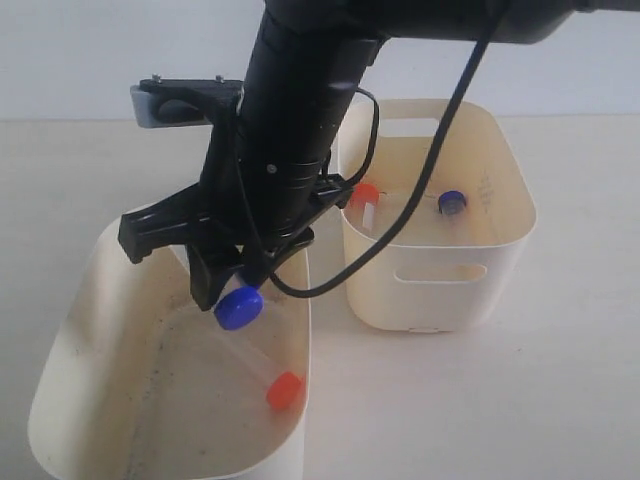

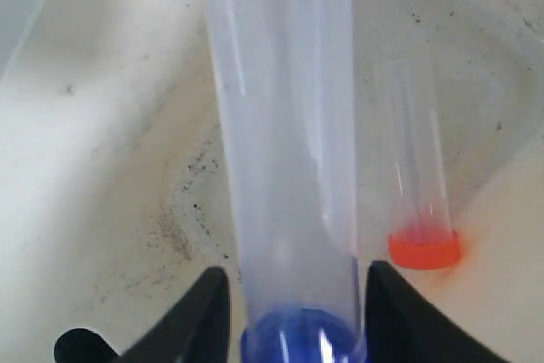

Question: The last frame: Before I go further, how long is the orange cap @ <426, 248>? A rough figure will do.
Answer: It's 38 millimeters long.

